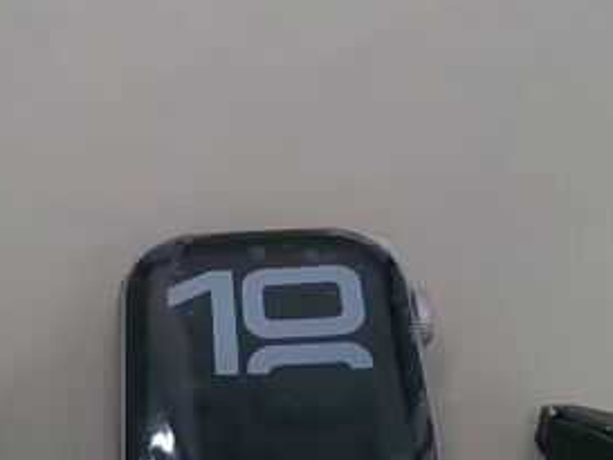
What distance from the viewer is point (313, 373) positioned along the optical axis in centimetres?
9.7

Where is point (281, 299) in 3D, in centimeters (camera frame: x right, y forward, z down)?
(-0.3, 10.3, 0.8)

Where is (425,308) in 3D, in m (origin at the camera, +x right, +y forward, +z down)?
(0.014, 0.113, 0.010)

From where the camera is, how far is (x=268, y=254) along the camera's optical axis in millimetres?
107

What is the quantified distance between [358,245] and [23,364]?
4.3 cm

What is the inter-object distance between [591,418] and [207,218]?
0.053 m

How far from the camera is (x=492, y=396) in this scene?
0.354 feet

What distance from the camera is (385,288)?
0.349 feet

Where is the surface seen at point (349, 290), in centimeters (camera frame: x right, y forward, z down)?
(0.5, 10.5, 0.7)

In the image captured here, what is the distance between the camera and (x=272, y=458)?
0.091 metres

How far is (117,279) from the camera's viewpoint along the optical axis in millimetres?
113

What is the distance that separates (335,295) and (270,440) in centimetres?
2.0

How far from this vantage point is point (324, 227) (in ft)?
0.396

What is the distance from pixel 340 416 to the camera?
9.5 centimetres

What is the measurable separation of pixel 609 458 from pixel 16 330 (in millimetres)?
68

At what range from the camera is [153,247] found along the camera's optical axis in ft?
0.353
